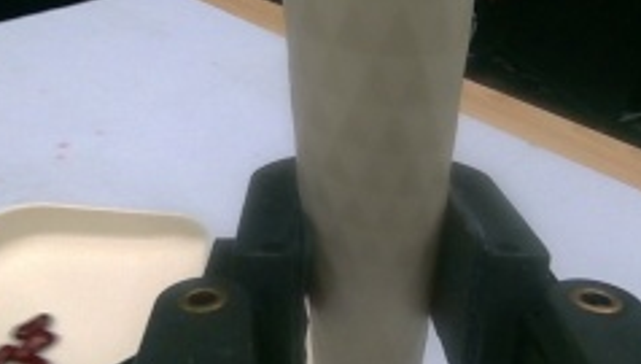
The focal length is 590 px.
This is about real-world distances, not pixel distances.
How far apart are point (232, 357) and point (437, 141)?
0.038 meters

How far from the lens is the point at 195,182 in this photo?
33.0 cm

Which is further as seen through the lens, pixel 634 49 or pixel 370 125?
pixel 634 49

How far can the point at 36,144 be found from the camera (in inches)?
13.44

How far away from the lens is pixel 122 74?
42.2cm

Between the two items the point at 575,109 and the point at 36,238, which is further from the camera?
the point at 575,109

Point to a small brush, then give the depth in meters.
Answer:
[381,138], 0.075 meters

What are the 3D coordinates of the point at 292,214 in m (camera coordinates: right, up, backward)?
(-0.004, -0.005, -0.087)

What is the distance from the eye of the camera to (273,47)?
48.8cm

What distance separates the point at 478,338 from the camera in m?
0.079

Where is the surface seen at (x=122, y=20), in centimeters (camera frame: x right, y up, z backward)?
(-17.0, 13.9, -50.3)

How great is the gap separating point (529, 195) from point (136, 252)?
0.753 feet

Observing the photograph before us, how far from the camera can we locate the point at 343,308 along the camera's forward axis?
0.093m

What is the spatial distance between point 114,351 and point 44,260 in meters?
0.066

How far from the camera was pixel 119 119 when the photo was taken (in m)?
0.373

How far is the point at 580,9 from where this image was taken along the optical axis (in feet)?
5.536

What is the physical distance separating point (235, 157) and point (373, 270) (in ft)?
0.902

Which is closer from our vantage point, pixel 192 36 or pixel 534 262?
pixel 534 262
